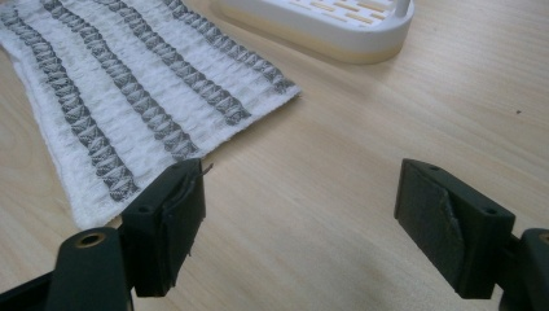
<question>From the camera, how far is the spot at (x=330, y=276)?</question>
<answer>11.9 cm.</answer>
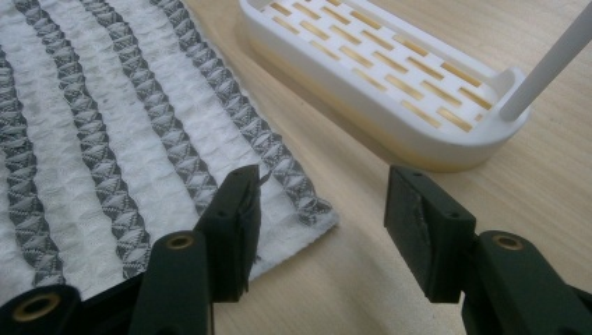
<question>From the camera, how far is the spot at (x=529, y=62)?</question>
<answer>17.3 cm.</answer>
